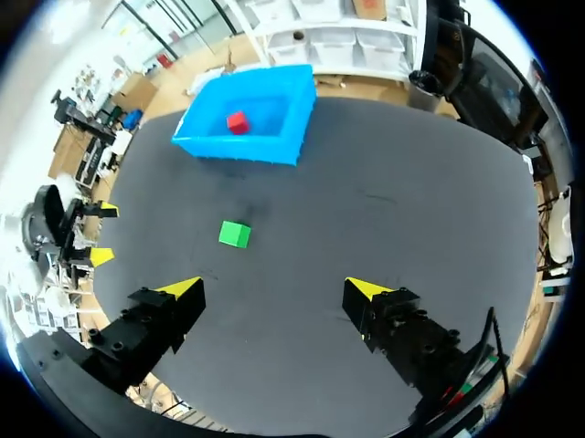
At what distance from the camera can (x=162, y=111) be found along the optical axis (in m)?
1.874

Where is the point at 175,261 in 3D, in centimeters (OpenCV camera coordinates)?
(-19.2, 8.6, 30.3)

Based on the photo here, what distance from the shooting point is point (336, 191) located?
24.6cm

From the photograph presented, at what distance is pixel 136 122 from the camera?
2071mm

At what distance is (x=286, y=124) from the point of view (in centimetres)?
21.2

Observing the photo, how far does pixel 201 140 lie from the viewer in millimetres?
261

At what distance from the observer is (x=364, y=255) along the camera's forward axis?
0.702ft

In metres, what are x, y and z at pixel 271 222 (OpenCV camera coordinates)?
(-0.014, 0.012, 0.264)

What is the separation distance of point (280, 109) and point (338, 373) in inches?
16.83

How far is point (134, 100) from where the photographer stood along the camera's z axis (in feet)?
6.447

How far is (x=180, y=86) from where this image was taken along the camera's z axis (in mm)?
1934

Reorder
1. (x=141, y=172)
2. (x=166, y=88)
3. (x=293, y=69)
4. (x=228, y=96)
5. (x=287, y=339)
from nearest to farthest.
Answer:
(x=287, y=339)
(x=293, y=69)
(x=228, y=96)
(x=141, y=172)
(x=166, y=88)

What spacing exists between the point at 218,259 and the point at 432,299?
306 millimetres

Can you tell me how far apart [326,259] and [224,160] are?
23.6cm

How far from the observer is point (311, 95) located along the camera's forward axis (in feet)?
0.887

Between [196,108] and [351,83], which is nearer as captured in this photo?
[196,108]

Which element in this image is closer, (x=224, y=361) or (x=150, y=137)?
(x=224, y=361)

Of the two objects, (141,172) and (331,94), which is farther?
(331,94)

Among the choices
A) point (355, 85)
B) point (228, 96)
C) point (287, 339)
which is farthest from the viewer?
point (355, 85)

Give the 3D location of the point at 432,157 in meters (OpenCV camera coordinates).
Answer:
(0.220, -0.082, 0.210)

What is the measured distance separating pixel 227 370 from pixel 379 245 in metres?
0.295

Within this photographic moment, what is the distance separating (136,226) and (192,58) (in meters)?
3.484

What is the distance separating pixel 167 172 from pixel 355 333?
0.455 metres
